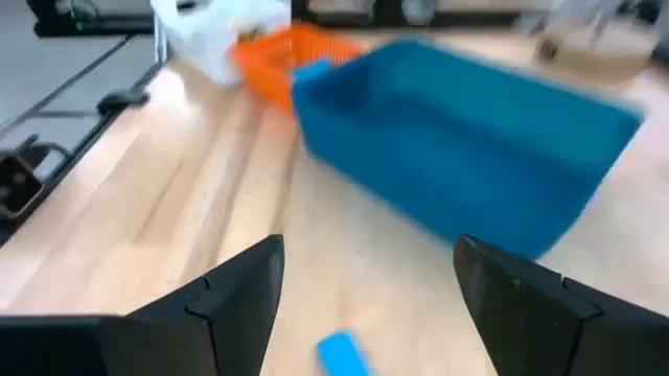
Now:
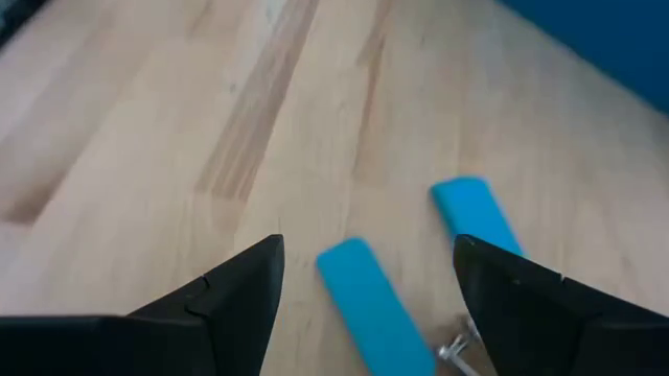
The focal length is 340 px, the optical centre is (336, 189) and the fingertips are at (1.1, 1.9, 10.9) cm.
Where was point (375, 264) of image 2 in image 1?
out of view
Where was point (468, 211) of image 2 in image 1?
[338, 361]
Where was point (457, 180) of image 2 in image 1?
[332, 335]
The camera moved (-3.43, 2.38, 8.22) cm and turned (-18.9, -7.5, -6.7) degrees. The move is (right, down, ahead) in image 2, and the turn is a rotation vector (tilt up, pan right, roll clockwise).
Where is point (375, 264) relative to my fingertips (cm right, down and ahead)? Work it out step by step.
Match in image 1: out of view, so can't triangulate
Depth: about 13.9 cm
Right of the camera = (x - centre x) * depth / focal length = (375 - 336) * 13.9 / 340 = 1.6 cm
Down from the camera = (y - centre y) * depth / focal length = (264 - 189) * 13.9 / 340 = 3.1 cm
Offset = (right, down, depth) - fingertips = (1.6, 3.1, 13.9) - (1.1, 1.9, 10.9) = (0.5, 1.2, 3.0) cm
Between the fingers? no
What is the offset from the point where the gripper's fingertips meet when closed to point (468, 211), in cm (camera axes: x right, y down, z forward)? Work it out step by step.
Match in image 1: (338, 361)
Lens distortion: small
Without the rotation = (338, 361) rotated by (18.9, 7.5, 6.7) degrees = (369, 239)
Parallax in x = 369 - 468 = -99 px
Pixels from centre = 369 - 336 = 33 px
Depth = (focal length * move right - pixels from centre * move ahead) / parallax = (340 * (-3.43) - 33 * 8.22) / (-99) = (-1166.2 - 271.26) / (-99) = -1437.46 / (-99) = 14.5 cm
Right of the camera = (x - centre x) * depth / focal length = (468 - 336) * 14.5 / 340 = 5.6 cm
Down from the camera = (y - centre y) * depth / focal length = (211 - 189) * 14.5 / 340 = 0.9 cm
Offset = (right, down, depth) - fingertips = (5.6, 0.9, 14.5) - (1.1, 1.9, 10.9) = (4.5, -1.0, 3.6) cm
Between the fingers? no
